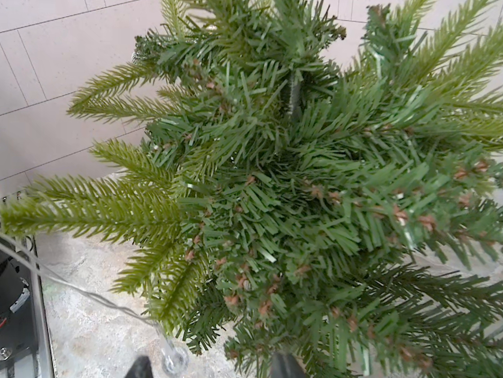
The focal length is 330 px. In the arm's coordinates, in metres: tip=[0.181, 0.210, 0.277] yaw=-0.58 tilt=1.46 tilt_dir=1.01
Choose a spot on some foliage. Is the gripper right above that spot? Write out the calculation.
Foliage: at (306, 172)
Spot straight below the gripper: below the picture
Error right in the picture ≈ 0.047 m
Error up in the picture ≈ 0.089 m
Picture right, in the arm's axes = (cos(yaw), sin(yaw)) = (cos(-0.58), sin(-0.58)) = (0.836, -0.548)
Picture up, in the arm's axes = (-sin(yaw), cos(yaw)) = (0.548, 0.836)
Move = error right · picture right + error up · picture up = 0.047 · (0.836, -0.548) + 0.089 · (0.548, 0.836) = (0.088, 0.049) m
New position = tip + move = (0.181, 0.210) + (0.088, 0.049) = (0.269, 0.259) m
Length of the move = √(0.088² + 0.049²) = 0.101 m
Lined up (within 0.02 m)? 0.101 ≥ 0.02, so no
